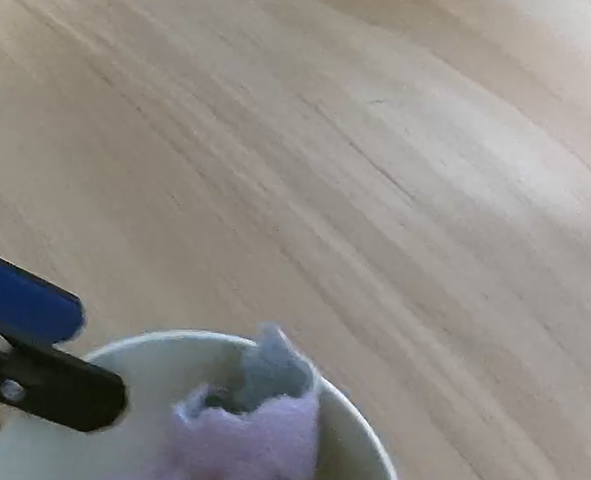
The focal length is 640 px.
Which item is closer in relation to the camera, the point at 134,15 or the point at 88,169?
the point at 88,169

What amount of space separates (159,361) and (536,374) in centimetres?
14.5

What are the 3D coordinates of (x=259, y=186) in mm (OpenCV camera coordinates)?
(-15, -22, 269)

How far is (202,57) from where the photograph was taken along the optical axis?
0.308 metres

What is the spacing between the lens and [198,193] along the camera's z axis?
270 mm

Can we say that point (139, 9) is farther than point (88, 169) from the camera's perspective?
Yes

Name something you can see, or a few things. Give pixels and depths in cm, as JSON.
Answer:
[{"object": "bowl", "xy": [364, 446], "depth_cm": 14.4}]

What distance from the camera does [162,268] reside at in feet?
0.834

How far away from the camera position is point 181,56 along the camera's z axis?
30.9cm

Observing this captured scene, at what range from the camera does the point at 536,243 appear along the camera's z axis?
251 millimetres

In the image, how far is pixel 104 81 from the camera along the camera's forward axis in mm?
306

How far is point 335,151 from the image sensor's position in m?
0.276

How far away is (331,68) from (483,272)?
0.386 ft

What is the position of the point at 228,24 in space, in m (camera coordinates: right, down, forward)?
(-0.029, -0.110, 0.318)

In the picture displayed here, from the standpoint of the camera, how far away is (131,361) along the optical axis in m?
0.152

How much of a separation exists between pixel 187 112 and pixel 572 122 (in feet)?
0.583

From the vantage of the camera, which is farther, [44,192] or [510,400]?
[44,192]

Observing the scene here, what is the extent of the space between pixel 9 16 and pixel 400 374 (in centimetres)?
29.5
